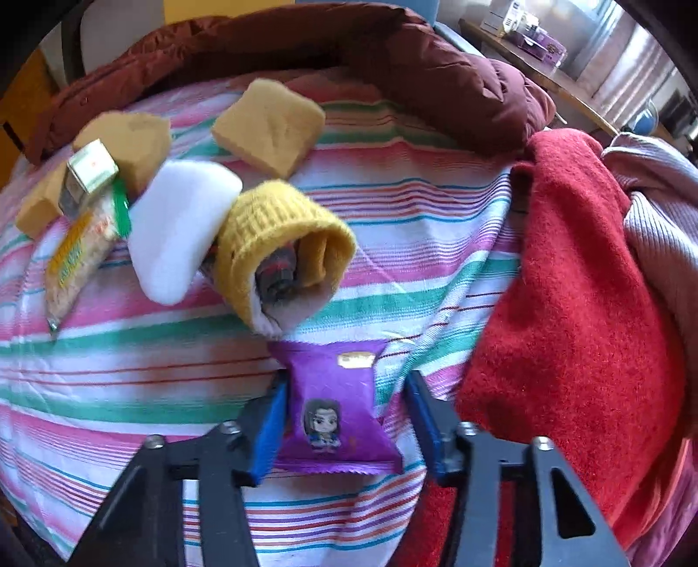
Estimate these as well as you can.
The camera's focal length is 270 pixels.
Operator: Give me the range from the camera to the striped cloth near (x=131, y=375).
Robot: That's 11.4 cm.
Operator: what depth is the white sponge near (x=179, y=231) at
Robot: The white sponge near (x=179, y=231) sits about 8.0 cm away.
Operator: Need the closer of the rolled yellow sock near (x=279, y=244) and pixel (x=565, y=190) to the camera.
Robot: The rolled yellow sock near (x=279, y=244) is closer.
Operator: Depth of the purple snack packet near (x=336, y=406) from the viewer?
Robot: Its depth is about 9.8 cm.
